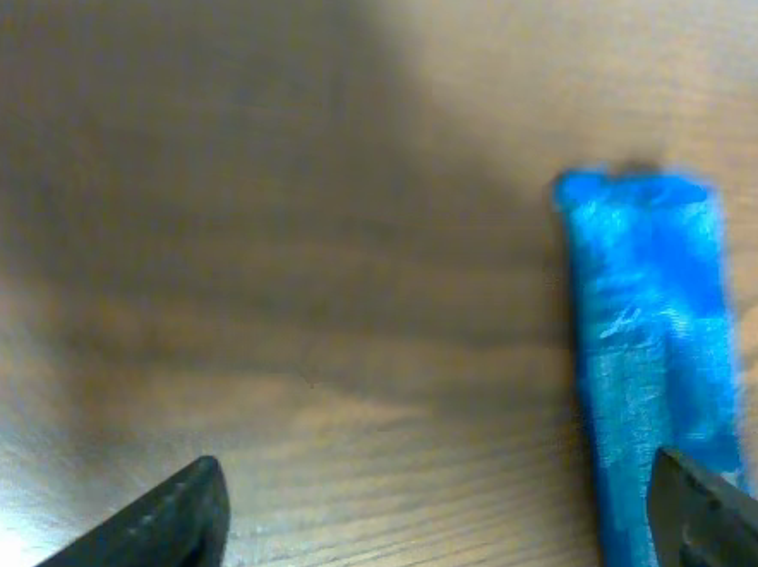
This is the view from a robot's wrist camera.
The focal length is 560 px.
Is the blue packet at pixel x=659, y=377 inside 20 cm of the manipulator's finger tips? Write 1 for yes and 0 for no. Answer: 1
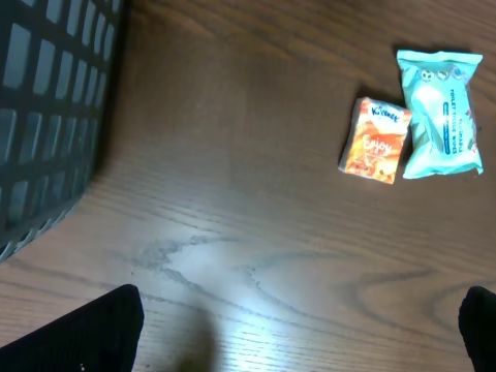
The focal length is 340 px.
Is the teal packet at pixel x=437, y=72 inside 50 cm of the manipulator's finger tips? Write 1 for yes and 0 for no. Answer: 1
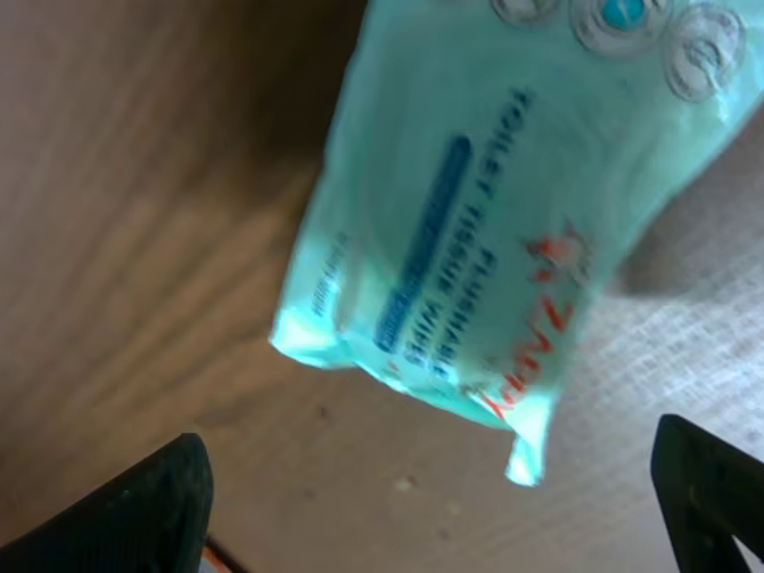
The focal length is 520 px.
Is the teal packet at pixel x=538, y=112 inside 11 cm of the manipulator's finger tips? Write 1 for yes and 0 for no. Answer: 1
